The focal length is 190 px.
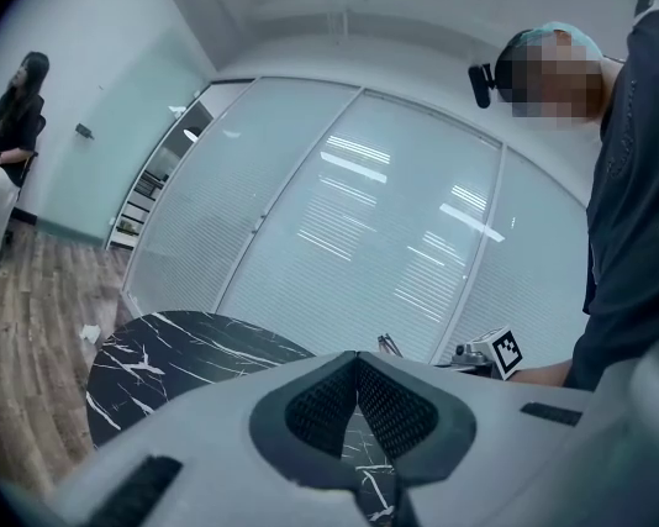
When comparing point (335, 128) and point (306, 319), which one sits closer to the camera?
point (306, 319)

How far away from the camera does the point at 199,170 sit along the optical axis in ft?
3.928

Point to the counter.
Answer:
[163,353]

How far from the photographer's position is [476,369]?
0.627 feet

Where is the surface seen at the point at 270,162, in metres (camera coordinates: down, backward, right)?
(-0.627, -1.071, -0.377)

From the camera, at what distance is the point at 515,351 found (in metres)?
0.180

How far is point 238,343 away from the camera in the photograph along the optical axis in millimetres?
583

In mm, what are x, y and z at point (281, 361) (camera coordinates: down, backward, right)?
(351, -630, -178)

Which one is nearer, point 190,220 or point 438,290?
point 438,290

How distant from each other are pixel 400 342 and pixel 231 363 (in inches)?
26.36

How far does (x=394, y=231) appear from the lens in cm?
86.1

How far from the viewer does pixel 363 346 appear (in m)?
0.792

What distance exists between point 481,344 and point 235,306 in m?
1.033

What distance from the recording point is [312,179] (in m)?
0.993

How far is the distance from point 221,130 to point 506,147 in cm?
216.7

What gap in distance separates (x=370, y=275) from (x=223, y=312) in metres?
0.799

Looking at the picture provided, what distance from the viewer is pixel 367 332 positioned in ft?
2.627

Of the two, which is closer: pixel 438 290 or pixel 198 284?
pixel 438 290
